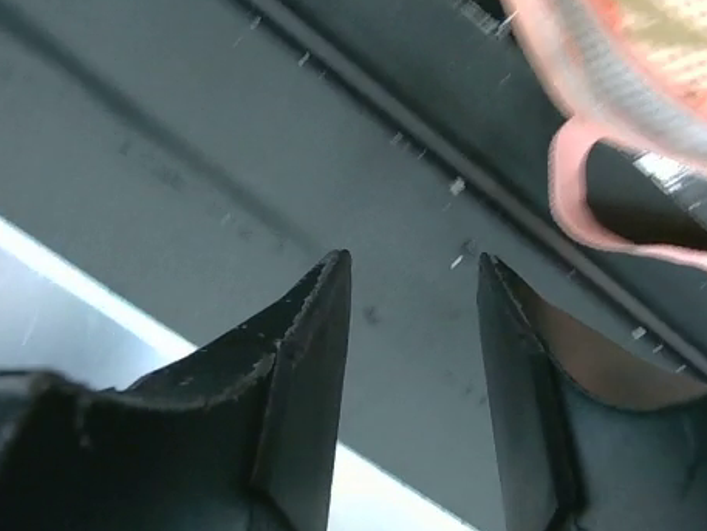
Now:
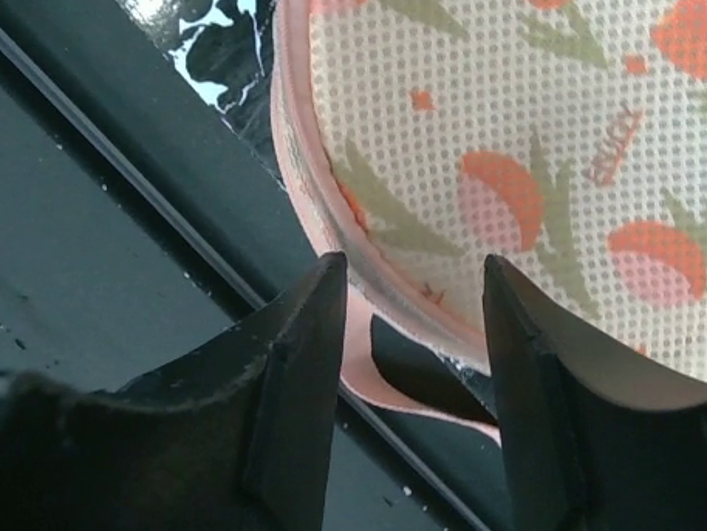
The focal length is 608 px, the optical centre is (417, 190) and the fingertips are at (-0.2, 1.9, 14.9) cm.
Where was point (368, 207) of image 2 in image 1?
[624, 3]
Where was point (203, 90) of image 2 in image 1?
out of view
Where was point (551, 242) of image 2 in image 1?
out of view
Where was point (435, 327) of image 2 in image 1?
[697, 131]
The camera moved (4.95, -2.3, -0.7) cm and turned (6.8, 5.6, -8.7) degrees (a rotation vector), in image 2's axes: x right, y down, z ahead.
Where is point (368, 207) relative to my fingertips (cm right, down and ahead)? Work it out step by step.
In image 1: (624, 3)
Lens distortion: small
With the camera's turn undone = (624, 3) rotated by (-6.8, -5.6, 8.7) degrees = (574, 110)
Disparity in x = 574 - 368 = 206 px
Pixels from centre = 574 - 417 = 157 px
Depth = (focal length · move right - pixels from centre · move ahead) / disparity = (608 · 4.95 - 157 · (-0.7)) / 206 = (3009.6 - (-109.9)) / 206 = 3119.5 / 206 = 15.1 cm
Right of the camera = (x - centre x) · depth / focal length = (368 - 417) · 15.1 / 608 = -1.2 cm
Down from the camera = (y - centre y) · depth / focal length = (207 - 190) · 15.1 / 608 = 0.4 cm
From the fingertips = (right, down, depth) - fingertips = (-1.2, 0.4, 15.1) - (-0.2, 1.9, 14.9) = (-1.0, -1.5, 0.2) cm
Between the fingers? maybe
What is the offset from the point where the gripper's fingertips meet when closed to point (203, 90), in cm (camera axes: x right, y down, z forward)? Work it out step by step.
In image 1: out of view, so can't triangulate
Estimated depth ≈ 17.7 cm
Right of the camera = (x - centre x) · depth / focal length = (203 - 417) · 17.7 / 608 = -6.2 cm
Down from the camera = (y - centre y) · depth / focal length = (90 - 190) · 17.7 / 608 = -2.9 cm
From the fingertips = (right, down, depth) - fingertips = (-6.2, -2.9, 17.7) - (-0.2, 1.9, 14.9) = (-6.0, -4.8, 2.8) cm
Between the fingers? no
